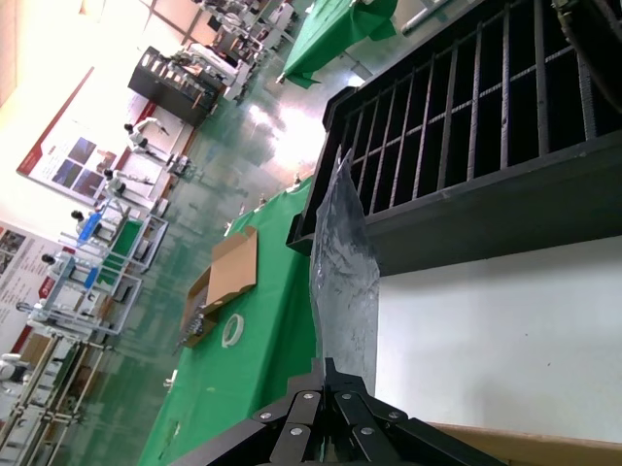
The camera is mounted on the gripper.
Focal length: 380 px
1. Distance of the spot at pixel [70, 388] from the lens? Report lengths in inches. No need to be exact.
About 220 inches
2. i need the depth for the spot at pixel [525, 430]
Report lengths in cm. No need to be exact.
About 38 centimetres
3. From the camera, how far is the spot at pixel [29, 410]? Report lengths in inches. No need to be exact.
About 208 inches
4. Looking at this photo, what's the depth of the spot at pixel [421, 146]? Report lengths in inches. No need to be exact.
About 20 inches
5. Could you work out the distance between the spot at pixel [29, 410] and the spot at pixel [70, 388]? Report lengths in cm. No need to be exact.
About 52 centimetres
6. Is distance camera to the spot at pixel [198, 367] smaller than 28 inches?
No
